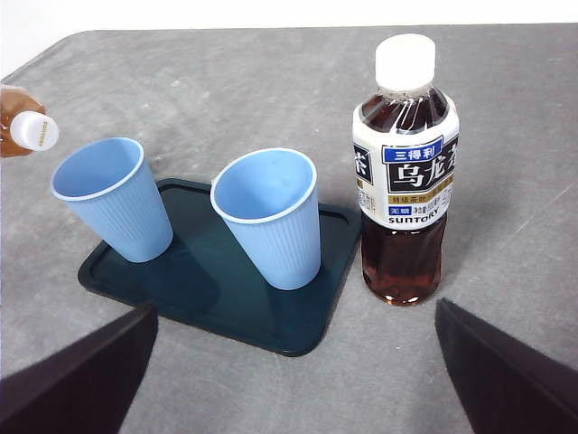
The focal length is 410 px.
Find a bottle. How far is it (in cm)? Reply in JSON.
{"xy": [406, 128], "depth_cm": 21.8}
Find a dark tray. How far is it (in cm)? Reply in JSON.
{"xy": [203, 284], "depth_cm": 38.3}
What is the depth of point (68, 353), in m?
0.090
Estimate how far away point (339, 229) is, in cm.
40.1
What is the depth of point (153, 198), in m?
0.384
